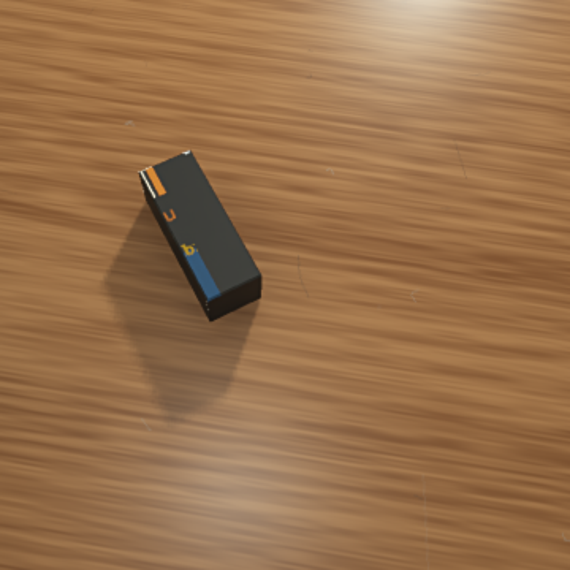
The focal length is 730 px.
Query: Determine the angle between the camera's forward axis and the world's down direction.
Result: 23°
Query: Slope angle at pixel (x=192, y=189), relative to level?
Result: 0°
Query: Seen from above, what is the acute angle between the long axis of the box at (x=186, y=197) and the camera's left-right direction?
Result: 62°
